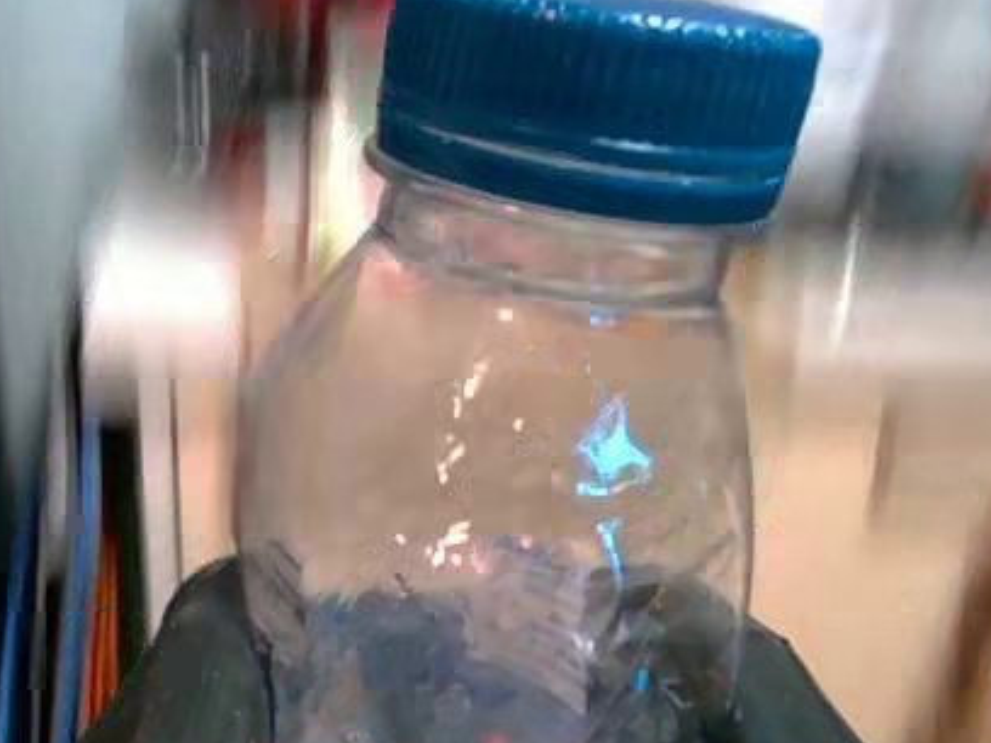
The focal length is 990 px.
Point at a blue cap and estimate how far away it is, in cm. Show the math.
Pixel: (569, 95)
Edge pixels: (385, 68), (798, 130)
Size in the image = √((798 - 385)² + (130 - 68)²) = 418 px
Physical size ≈ 2.8 cm
Distance = focal length × physical size / size in the image = 990 × 2.8 / 418 = 6.6 cm
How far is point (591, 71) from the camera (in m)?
0.06
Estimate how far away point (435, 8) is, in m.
0.06
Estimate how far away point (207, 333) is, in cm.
50.1
